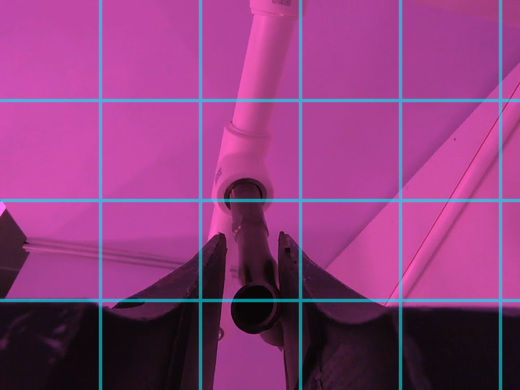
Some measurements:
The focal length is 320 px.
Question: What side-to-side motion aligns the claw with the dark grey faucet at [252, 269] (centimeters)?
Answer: right by 0.1 cm

